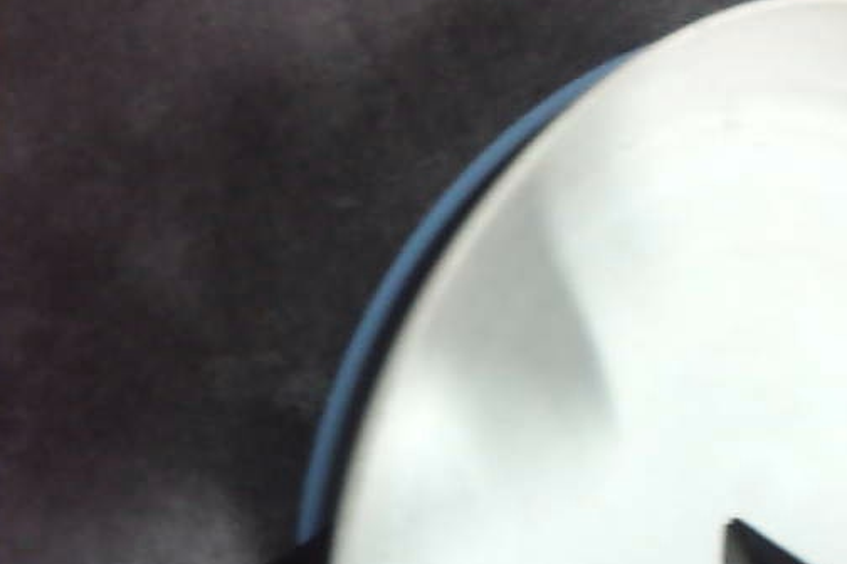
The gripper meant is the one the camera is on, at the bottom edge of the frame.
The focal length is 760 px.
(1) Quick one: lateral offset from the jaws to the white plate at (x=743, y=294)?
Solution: 48 mm to the right
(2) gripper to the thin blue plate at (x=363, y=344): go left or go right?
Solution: Left
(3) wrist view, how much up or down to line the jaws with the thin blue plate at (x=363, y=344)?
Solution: 24 mm up
